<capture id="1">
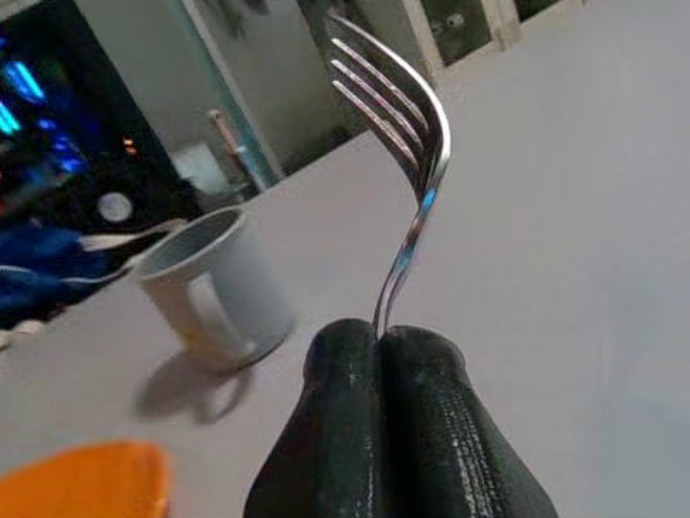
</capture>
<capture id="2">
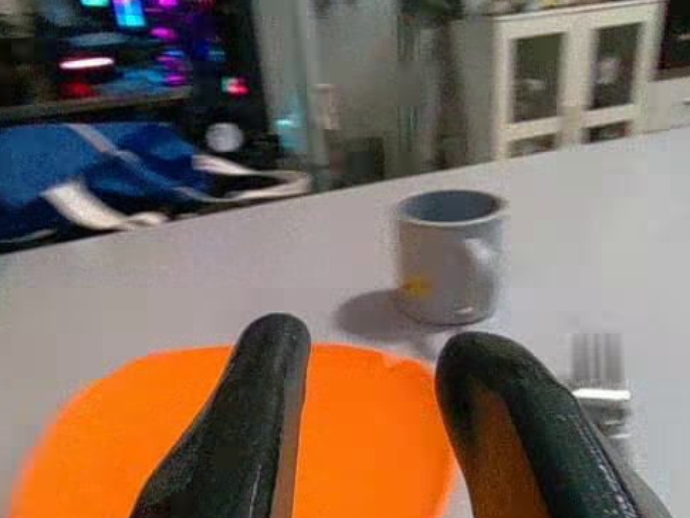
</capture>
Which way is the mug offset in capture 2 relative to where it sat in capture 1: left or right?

Right

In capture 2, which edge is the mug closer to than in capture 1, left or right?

Right

